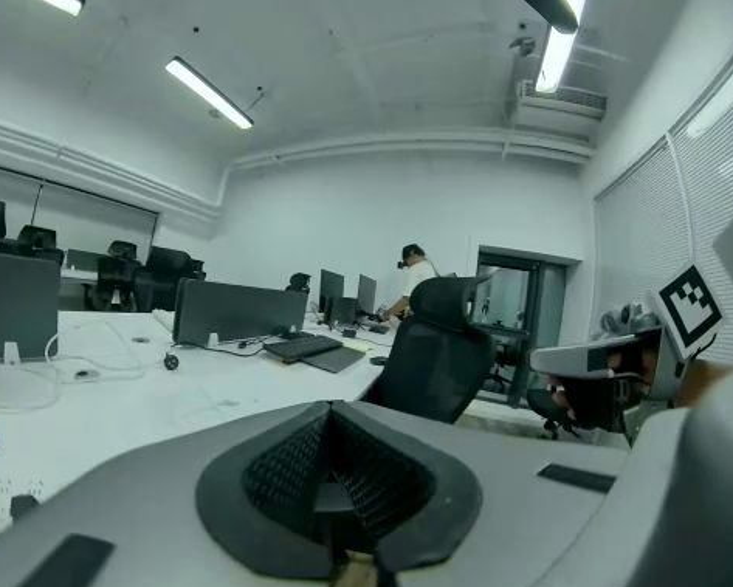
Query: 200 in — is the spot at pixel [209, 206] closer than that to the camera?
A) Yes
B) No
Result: A
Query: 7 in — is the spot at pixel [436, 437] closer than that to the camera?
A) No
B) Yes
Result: B
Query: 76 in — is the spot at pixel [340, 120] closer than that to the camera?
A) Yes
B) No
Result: B
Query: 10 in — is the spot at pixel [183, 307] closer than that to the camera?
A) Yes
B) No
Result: B
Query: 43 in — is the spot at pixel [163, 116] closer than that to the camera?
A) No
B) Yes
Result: A
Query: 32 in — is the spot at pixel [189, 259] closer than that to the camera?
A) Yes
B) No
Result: B
